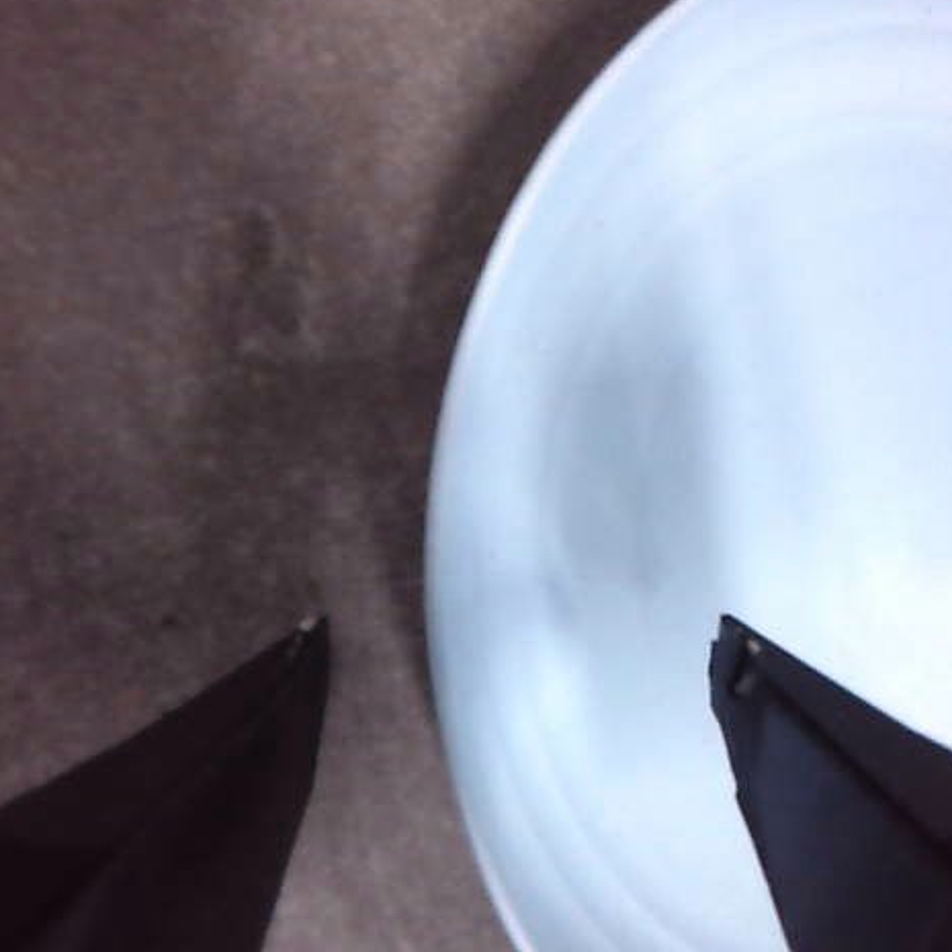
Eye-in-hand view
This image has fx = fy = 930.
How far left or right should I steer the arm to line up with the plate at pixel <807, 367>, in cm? right 5.0 cm
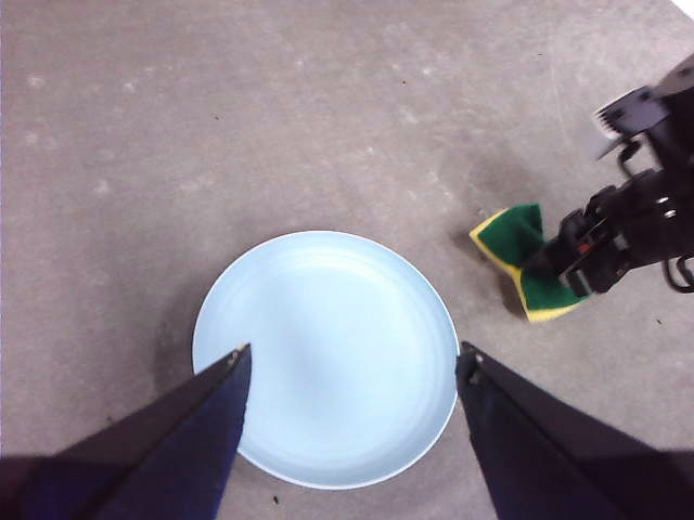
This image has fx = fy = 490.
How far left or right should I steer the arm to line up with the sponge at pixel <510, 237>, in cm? right 14.1 cm
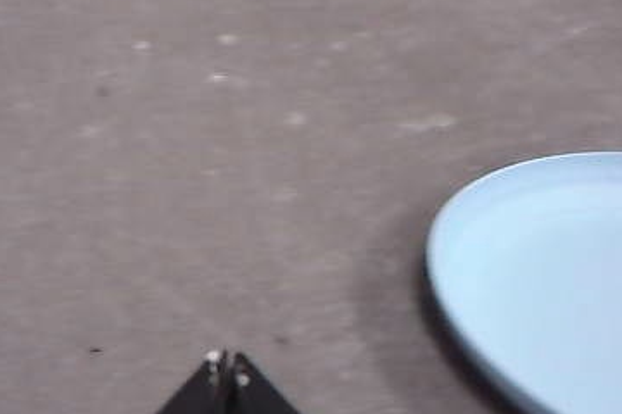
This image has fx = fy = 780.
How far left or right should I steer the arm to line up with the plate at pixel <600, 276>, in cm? right 15.8 cm
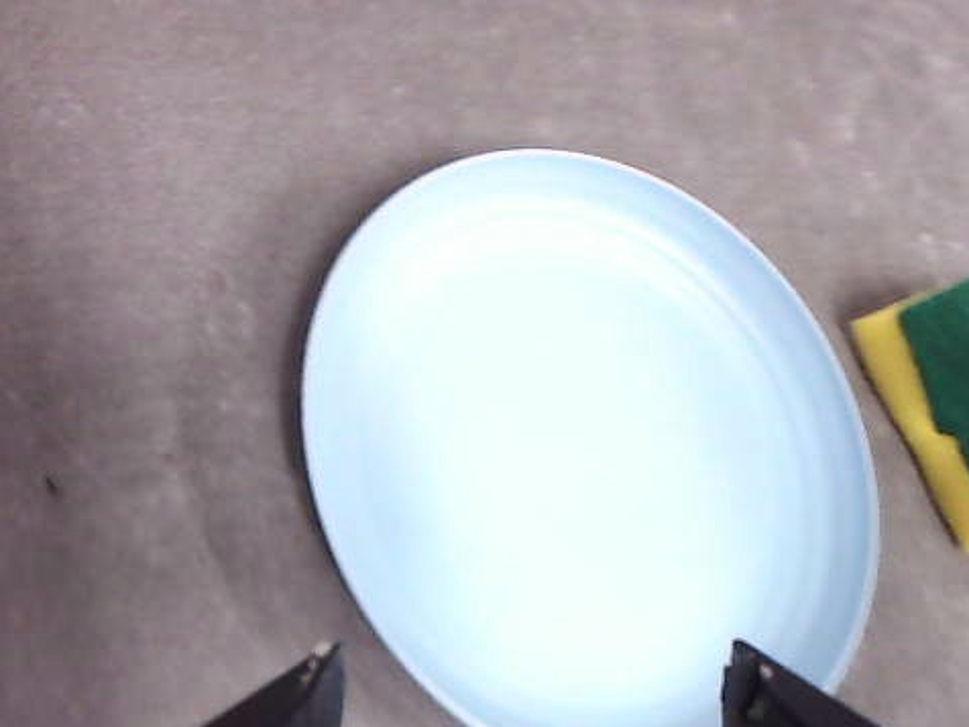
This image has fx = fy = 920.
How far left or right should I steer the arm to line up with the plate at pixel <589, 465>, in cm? right 1.8 cm
